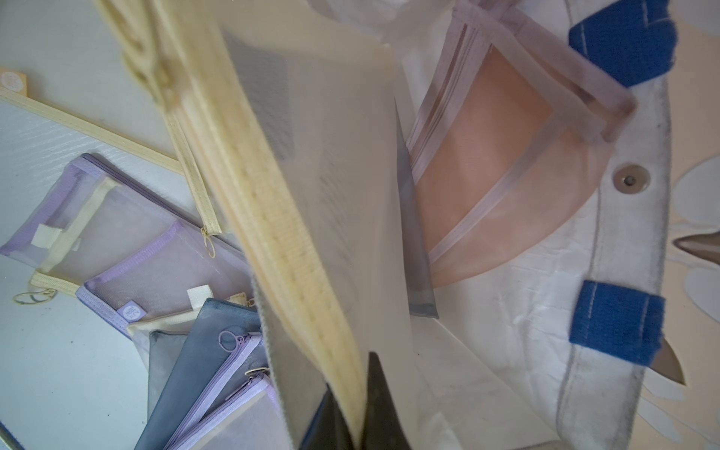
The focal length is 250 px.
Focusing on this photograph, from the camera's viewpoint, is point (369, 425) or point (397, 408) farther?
point (397, 408)

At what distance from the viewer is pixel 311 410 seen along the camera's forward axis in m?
0.099

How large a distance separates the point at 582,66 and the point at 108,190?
1.336 feet

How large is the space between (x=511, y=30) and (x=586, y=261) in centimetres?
14.0

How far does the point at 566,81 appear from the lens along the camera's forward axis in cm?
14.0

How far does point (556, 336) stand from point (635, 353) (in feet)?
0.116

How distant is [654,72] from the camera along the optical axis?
0.386 ft

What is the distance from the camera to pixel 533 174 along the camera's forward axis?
161mm

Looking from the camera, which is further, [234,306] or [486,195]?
[234,306]

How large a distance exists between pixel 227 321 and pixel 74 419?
203 mm

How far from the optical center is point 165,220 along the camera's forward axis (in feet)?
0.913

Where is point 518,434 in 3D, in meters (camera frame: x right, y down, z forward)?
(0.099, 0.122, 0.155)

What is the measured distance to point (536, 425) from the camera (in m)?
0.159

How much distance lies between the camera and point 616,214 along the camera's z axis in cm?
14.8

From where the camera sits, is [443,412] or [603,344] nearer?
[603,344]

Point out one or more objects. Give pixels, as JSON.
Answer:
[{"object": "pink pouch", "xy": [487, 156]}, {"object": "pencil pouch", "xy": [311, 156]}]

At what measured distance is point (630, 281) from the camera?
145 millimetres

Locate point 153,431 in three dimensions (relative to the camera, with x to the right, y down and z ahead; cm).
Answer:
(-23.6, 22.2, 28.8)
